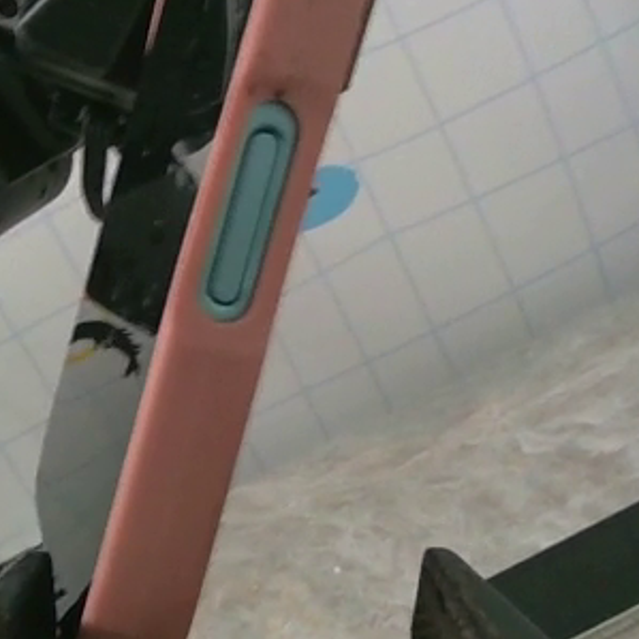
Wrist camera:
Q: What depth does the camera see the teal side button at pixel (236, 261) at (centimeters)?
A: 8.1 cm
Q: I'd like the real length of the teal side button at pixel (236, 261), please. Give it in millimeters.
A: 22 mm
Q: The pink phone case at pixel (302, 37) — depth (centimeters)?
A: 8.0 cm
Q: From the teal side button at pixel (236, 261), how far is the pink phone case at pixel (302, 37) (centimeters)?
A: 2.2 cm
